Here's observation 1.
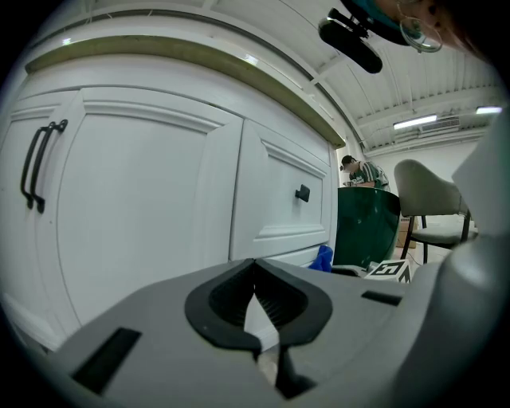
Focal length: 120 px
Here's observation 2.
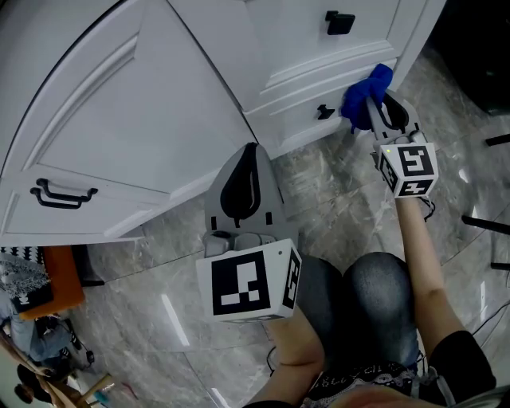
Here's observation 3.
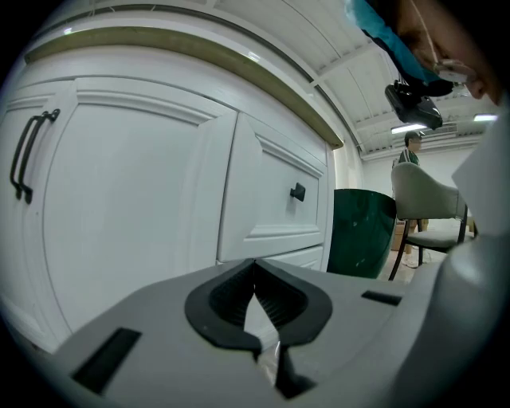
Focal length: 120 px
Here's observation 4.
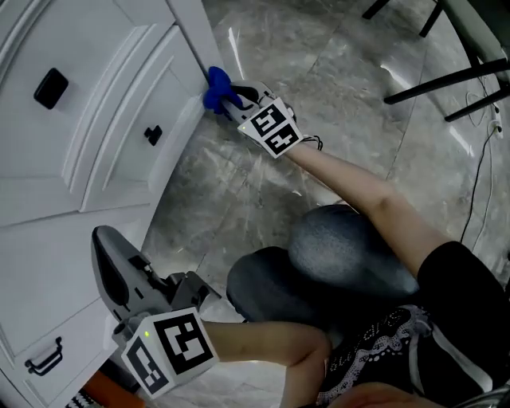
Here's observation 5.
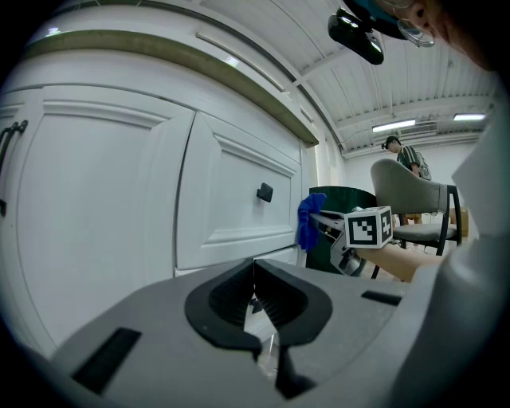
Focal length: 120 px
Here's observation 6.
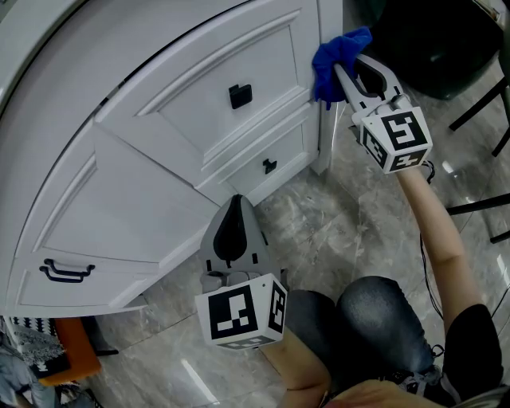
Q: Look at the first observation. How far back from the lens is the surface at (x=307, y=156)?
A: 25.7 centimetres
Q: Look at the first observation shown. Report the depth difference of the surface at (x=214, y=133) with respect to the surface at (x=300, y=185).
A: -9.8 centimetres
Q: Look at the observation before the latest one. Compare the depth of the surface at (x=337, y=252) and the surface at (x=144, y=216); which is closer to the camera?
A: the surface at (x=144, y=216)
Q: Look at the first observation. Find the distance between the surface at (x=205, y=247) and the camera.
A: 14.0 centimetres
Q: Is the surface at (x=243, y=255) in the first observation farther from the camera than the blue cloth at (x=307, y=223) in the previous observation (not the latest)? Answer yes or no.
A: no
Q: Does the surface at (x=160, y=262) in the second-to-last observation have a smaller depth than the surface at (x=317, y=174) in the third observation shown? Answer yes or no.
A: yes
